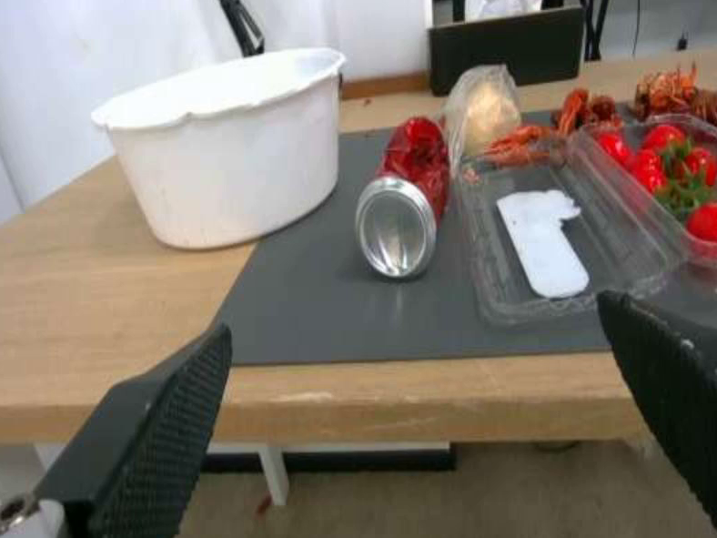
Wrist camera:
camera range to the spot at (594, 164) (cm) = 34.8
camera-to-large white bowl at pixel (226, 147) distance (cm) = 35.3
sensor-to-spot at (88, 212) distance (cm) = 53.4
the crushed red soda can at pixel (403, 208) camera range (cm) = 29.0
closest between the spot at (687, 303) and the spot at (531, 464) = spot at (687, 303)
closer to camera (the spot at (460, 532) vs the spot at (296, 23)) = spot at (296, 23)
